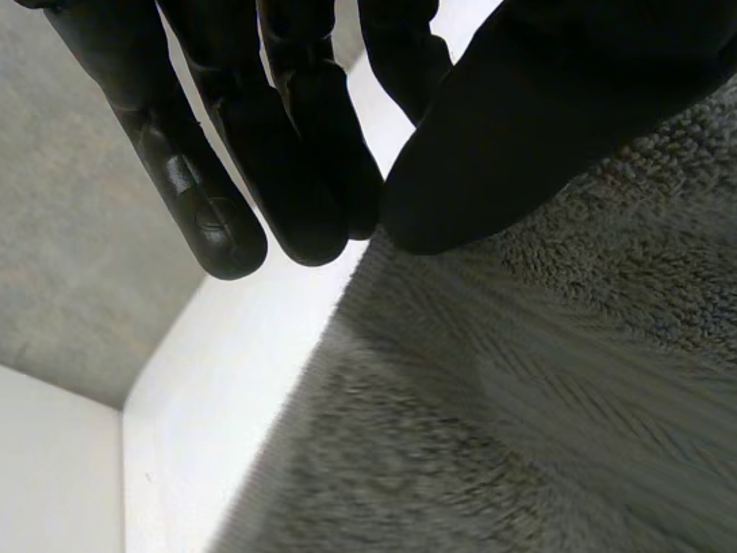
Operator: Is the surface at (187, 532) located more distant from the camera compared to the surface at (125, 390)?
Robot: Nope
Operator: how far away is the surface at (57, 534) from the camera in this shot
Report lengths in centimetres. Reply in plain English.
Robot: The camera is 46.2 centimetres from the surface at (57, 534).
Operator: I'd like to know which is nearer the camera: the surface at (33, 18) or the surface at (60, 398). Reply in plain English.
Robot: It looks like the surface at (33, 18) is nearer.
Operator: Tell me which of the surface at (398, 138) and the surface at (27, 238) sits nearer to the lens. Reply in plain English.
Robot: That would be the surface at (398, 138).
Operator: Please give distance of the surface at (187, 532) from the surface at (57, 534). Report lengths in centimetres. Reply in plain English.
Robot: Around 14.1 centimetres.
